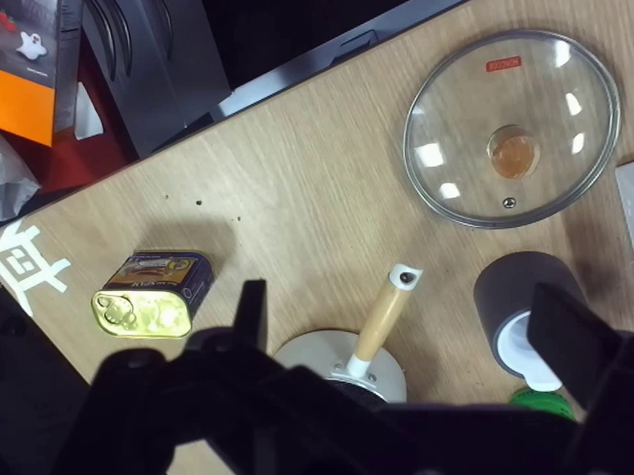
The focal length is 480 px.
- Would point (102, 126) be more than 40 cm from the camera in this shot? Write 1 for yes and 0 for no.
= 1
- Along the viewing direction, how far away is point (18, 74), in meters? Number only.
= 0.596
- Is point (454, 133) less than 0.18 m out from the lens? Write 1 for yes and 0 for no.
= 0
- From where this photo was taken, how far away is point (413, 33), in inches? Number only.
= 15.4
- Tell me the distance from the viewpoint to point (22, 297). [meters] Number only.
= 0.589
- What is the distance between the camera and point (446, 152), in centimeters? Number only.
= 43.0
